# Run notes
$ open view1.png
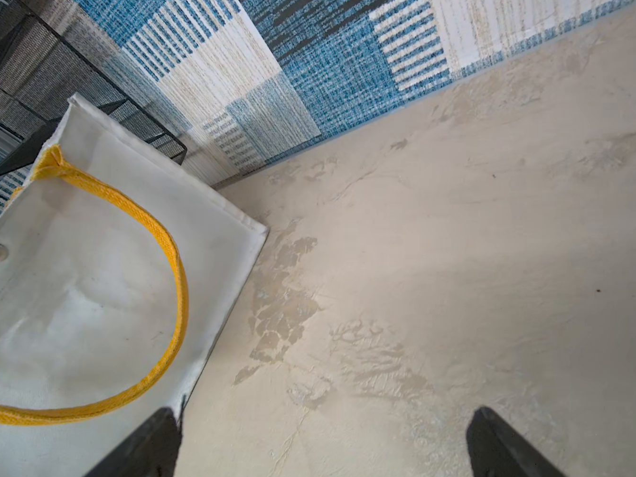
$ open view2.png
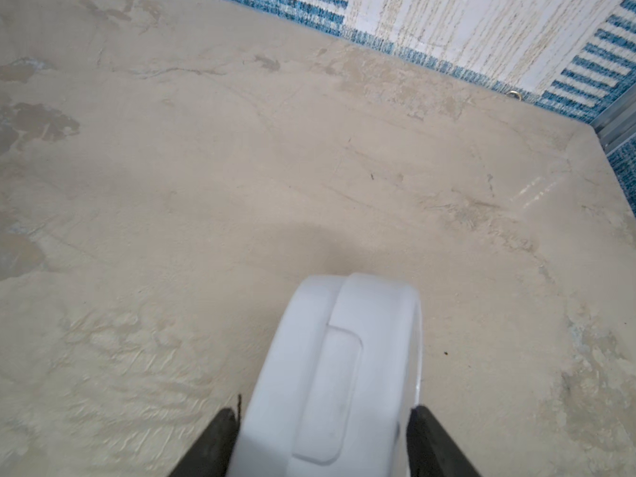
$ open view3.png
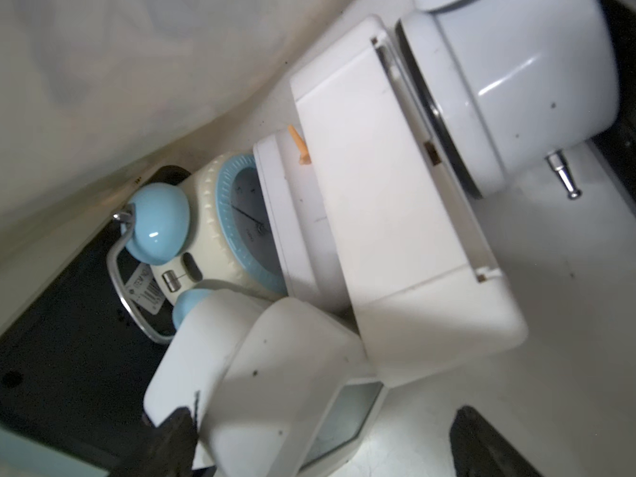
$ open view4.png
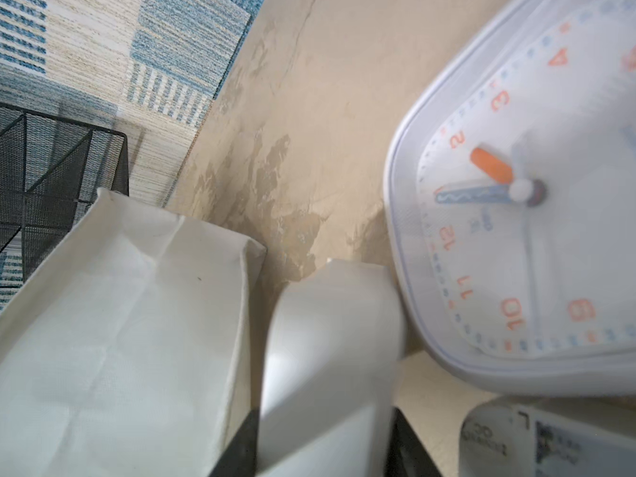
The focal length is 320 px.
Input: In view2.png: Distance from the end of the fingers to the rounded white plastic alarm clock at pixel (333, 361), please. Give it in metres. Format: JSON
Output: {"answer_m": 0.023}
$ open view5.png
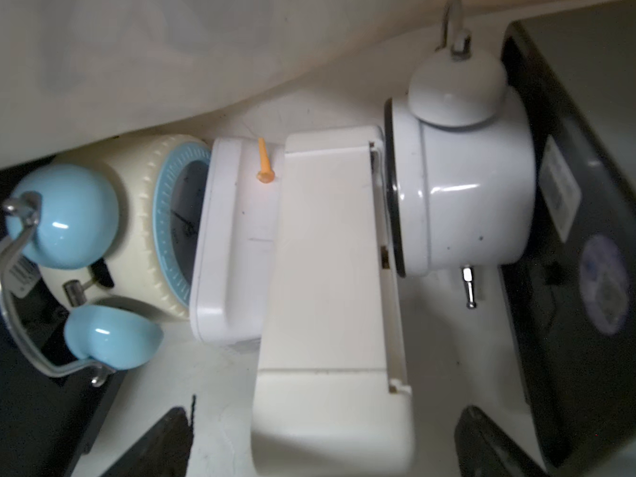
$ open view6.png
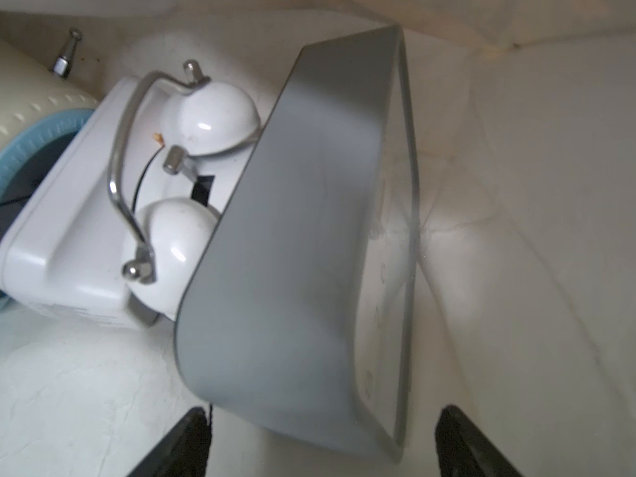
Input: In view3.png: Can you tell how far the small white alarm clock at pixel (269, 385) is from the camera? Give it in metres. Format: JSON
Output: {"answer_m": 0.095}
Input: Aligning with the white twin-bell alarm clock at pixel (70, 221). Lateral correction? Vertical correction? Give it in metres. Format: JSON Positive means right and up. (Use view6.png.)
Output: {"right_m": -0.078, "up_m": 0.051}
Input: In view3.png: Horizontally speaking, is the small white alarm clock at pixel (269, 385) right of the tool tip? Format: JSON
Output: {"answer": false}
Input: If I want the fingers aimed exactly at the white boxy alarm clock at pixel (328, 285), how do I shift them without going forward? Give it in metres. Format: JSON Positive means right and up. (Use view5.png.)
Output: {"right_m": 0.000, "up_m": 0.030}
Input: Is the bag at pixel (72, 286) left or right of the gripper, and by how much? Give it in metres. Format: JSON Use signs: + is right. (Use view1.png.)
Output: {"right_m": -0.237}
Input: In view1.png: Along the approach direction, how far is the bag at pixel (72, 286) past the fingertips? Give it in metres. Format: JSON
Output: {"answer_m": 0.186}
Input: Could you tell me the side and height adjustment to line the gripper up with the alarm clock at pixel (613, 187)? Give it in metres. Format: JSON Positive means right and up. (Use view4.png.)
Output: {"right_m": 0.064, "up_m": 0.067}
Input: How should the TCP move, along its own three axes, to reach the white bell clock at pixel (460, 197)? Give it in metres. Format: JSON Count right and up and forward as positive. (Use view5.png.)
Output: {"right_m": 0.047, "up_m": 0.052, "forward_m": 0.045}
